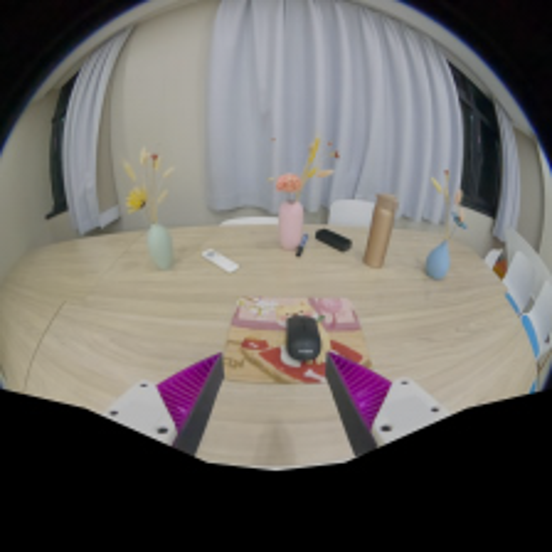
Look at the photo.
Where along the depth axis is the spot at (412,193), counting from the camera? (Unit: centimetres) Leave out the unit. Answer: 113
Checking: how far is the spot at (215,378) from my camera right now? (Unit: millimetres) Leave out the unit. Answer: 127
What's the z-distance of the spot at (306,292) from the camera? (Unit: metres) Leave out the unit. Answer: 0.50
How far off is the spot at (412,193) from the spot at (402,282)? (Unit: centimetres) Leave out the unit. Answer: 97
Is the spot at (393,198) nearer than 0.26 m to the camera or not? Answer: no
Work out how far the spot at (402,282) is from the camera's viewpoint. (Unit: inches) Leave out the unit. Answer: 21
